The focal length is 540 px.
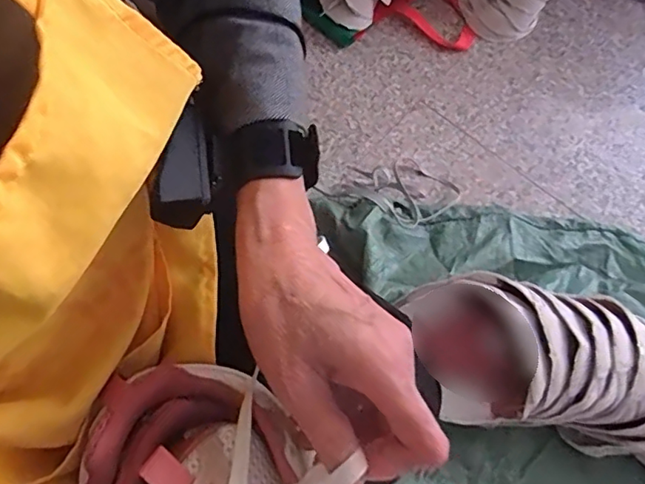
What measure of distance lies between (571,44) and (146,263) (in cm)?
86.0

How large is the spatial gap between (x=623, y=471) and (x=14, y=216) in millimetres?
751

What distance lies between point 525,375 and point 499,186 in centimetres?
30.3

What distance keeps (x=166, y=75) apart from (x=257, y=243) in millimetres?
91

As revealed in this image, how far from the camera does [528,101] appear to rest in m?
0.873

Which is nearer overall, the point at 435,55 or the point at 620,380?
the point at 620,380

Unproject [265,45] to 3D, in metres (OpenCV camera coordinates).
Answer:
(-0.031, -0.107, 0.280)

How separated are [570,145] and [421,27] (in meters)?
0.311

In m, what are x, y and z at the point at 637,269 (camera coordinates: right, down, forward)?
(0.422, 0.029, 0.769)

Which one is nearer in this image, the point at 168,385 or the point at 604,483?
the point at 168,385

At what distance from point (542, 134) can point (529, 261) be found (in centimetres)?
22.8

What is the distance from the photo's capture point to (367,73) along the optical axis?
870mm

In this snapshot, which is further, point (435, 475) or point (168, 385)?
point (435, 475)

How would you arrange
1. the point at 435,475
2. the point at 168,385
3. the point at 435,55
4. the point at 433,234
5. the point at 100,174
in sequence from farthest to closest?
the point at 435,55 > the point at 433,234 > the point at 435,475 > the point at 168,385 > the point at 100,174

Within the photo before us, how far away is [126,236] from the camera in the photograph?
1.071 ft

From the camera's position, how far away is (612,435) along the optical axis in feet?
2.165

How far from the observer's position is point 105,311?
1.057ft

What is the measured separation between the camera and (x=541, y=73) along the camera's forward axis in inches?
34.91

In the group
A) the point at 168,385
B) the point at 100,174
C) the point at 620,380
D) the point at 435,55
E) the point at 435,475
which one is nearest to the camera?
the point at 100,174

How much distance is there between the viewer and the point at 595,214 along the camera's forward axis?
81.3cm

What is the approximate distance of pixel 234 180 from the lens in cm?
28.4

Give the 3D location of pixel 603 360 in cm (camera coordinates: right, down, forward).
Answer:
(29.4, 11.6, 61.8)

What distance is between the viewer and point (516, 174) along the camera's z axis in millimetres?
831
